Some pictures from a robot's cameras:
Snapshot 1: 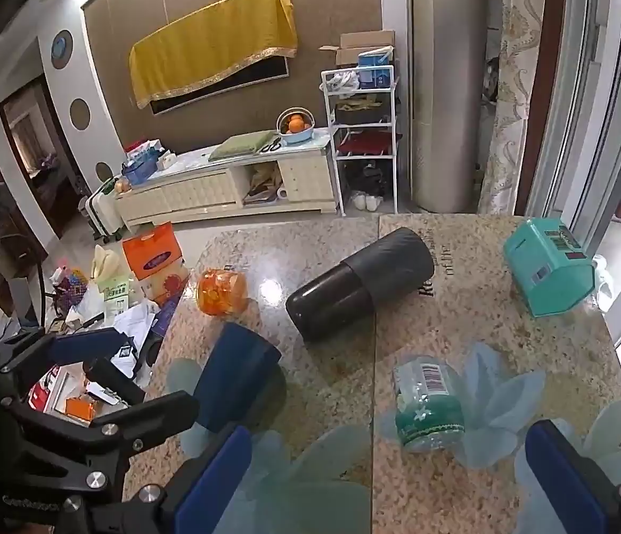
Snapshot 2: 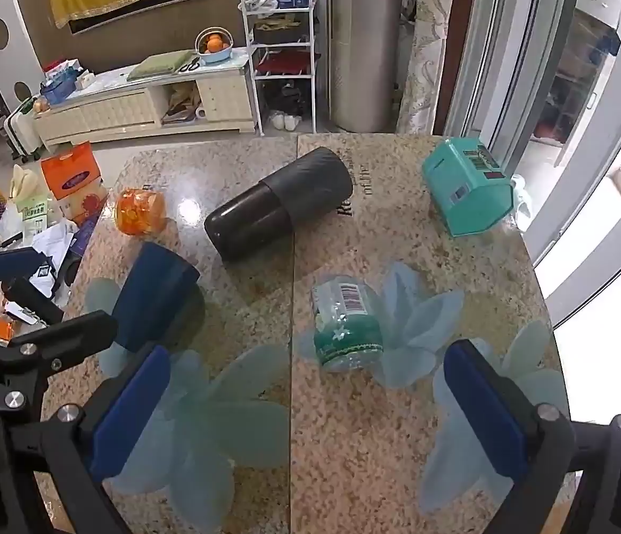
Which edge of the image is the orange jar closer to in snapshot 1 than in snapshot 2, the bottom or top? Bottom.
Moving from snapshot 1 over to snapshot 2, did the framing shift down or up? Down.
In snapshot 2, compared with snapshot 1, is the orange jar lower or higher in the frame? Higher.
